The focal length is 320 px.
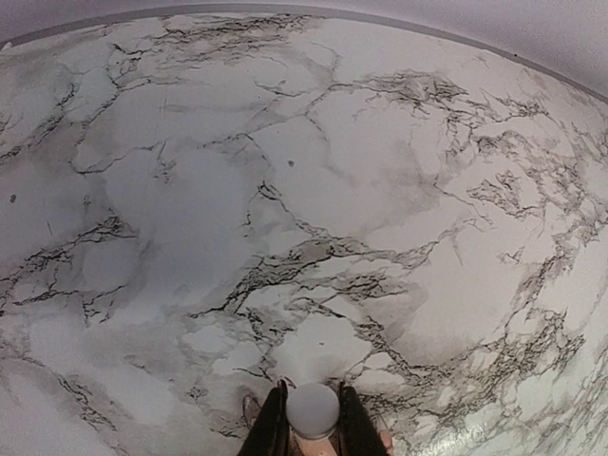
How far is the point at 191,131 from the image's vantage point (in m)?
0.175

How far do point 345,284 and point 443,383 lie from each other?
98mm

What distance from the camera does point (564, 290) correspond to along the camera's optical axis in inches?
9.27

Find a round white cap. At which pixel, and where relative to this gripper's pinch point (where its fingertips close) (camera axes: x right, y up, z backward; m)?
(311,411), offset (-0.001, 0.006, 0.017)

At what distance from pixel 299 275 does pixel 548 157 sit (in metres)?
0.287

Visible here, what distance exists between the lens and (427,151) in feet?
0.707

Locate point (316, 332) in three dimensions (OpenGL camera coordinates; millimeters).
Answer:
(4, -54, -172)

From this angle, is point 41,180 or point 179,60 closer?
point 41,180

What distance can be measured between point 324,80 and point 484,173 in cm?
14.5

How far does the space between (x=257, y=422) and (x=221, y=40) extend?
0.739 feet

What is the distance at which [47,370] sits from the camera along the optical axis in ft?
0.419

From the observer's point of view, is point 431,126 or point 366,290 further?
point 431,126

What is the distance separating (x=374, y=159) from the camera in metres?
0.202

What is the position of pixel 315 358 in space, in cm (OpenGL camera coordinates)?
(0.3, -6.9, -16.9)

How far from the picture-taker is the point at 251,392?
0.157 metres

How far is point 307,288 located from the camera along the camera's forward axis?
176mm

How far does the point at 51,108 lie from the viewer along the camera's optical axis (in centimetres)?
15.3

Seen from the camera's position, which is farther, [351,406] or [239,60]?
[239,60]
